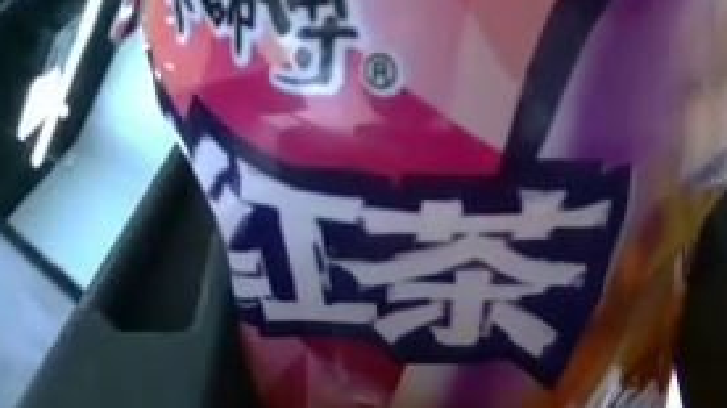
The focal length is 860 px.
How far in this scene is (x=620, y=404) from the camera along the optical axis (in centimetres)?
8.8

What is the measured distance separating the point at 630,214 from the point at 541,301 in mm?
11

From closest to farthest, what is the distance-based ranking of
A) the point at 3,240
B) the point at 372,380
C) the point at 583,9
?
the point at 583,9, the point at 372,380, the point at 3,240

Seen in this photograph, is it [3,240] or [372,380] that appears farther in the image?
[3,240]

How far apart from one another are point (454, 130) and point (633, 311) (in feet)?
0.094

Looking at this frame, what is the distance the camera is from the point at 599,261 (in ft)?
0.236

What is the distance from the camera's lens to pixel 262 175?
0.225 feet

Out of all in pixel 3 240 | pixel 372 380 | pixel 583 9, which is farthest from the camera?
pixel 3 240

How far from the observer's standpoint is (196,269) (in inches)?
3.52

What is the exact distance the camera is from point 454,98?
2.42 inches

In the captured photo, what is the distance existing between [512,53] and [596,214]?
1.7 centimetres

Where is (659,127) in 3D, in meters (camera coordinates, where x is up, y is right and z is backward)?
(0.006, 0.023, -0.066)

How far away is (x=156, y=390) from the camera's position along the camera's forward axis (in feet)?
0.248

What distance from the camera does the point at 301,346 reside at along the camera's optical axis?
7.9 centimetres

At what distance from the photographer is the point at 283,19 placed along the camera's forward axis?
0.199 feet

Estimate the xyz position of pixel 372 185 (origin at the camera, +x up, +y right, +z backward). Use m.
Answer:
(0.002, 0.001, -0.067)

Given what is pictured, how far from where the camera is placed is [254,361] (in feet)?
0.277

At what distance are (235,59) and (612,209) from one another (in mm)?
32

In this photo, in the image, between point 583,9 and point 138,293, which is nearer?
point 583,9

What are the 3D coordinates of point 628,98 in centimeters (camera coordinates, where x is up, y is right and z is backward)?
(0.8, 2.0, -6.3)

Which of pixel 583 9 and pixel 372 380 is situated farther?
pixel 372 380

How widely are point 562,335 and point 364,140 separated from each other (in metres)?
0.027
